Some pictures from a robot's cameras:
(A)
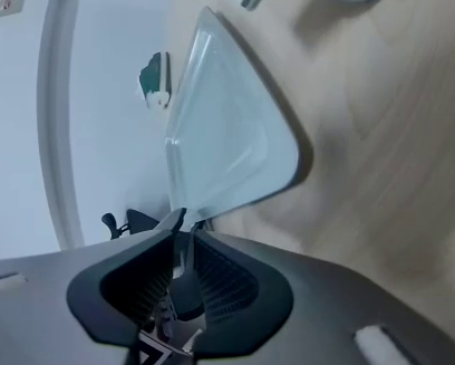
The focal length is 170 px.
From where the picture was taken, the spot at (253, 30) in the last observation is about 109 millimetres away.
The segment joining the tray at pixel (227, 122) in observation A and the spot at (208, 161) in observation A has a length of 66 millimetres.
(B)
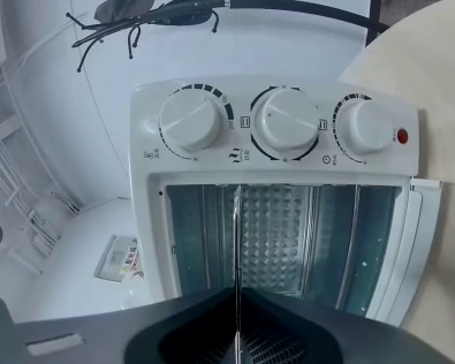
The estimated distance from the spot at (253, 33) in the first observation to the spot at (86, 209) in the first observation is 1445 millimetres.
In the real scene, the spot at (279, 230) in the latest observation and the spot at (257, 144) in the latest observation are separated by 300 millimetres, point to point.
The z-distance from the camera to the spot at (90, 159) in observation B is 1546 millimetres.
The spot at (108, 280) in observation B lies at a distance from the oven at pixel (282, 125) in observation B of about 1659 millimetres.
